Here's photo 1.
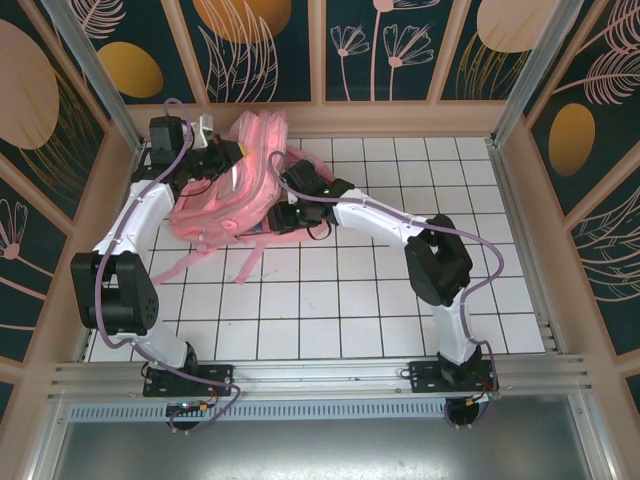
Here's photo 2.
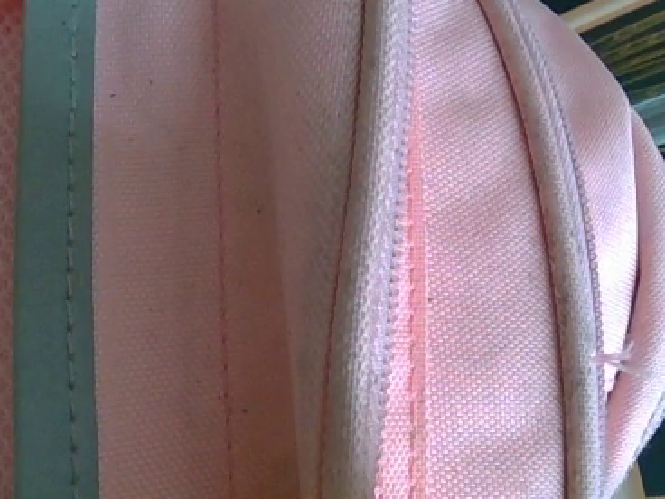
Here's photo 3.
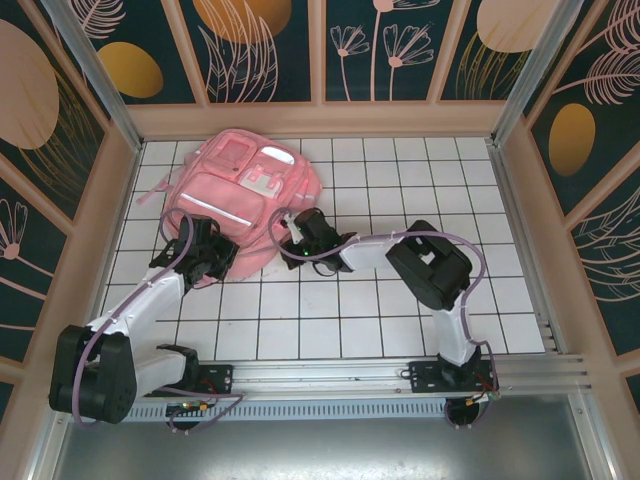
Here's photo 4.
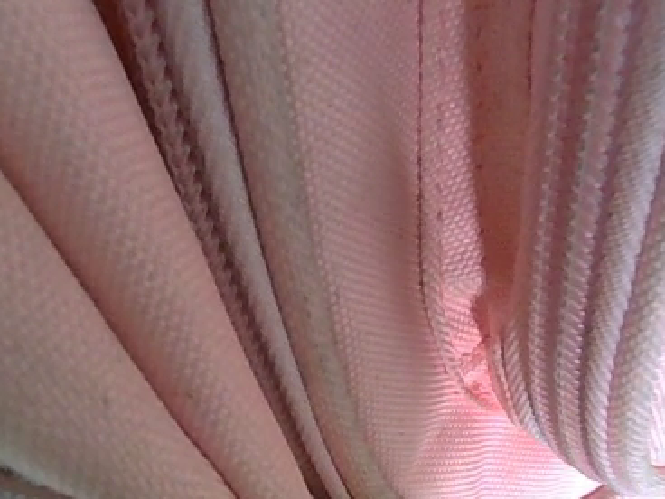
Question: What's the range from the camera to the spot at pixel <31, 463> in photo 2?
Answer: That's 8.6 cm.

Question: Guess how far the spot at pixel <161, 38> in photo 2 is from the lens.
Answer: It's 10.4 cm away.

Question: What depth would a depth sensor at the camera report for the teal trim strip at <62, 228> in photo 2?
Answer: Roughly 9.4 cm from the viewpoint.

